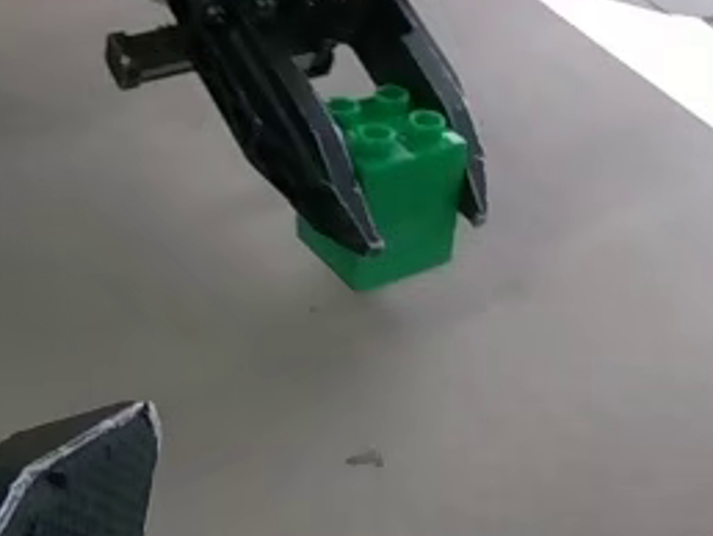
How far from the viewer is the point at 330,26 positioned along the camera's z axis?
299 mm

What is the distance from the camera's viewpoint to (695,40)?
1.300 feet

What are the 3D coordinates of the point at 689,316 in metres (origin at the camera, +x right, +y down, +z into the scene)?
(0.090, 0.013, 0.289)

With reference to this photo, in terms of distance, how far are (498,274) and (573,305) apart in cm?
2.2

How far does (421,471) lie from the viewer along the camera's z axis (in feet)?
0.825

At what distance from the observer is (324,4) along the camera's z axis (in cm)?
29.3

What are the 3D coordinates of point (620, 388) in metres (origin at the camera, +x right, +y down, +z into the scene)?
(0.066, 0.030, 0.270)

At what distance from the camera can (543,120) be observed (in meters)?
0.357

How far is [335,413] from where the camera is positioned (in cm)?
26.4

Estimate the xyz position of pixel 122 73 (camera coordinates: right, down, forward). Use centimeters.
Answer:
(-6.3, -5.3, 30.5)

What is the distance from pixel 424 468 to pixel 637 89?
0.179 m

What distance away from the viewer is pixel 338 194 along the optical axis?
264 millimetres

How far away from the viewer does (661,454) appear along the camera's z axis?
25.4cm

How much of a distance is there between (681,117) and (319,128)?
149 mm

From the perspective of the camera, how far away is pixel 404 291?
0.294 metres

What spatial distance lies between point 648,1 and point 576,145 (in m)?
0.105

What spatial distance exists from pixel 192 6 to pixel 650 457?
15.8 centimetres

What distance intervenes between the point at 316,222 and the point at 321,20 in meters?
0.059
